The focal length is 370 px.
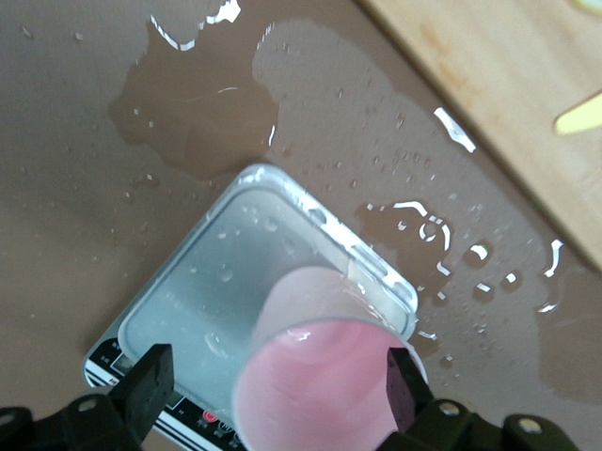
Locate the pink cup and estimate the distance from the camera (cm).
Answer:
[320,377], 19.3 cm

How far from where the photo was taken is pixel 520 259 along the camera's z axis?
0.840ft

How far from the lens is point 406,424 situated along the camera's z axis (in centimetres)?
11.9

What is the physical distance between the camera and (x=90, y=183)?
0.781ft

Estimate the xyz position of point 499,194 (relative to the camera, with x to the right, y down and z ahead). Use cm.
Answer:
(13.1, -2.4, 24.4)

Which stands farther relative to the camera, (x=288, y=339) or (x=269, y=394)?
(x=288, y=339)

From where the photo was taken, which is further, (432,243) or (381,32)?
(432,243)

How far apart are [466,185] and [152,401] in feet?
0.712

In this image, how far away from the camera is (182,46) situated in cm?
21.8

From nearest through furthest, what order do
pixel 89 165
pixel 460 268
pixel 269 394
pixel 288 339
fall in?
1. pixel 269 394
2. pixel 288 339
3. pixel 89 165
4. pixel 460 268

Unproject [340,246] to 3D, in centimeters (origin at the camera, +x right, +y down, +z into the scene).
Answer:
(2.2, 1.0, 21.9)

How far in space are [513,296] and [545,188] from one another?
8.1 centimetres

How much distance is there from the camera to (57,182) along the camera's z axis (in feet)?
0.780

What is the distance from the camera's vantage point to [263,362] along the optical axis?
17.3 centimetres

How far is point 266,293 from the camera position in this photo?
21.8 cm

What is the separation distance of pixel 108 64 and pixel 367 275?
0.204 metres

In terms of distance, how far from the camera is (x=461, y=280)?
25.9 centimetres

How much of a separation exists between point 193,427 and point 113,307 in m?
0.104

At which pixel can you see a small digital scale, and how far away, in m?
[208,292], 0.218 m
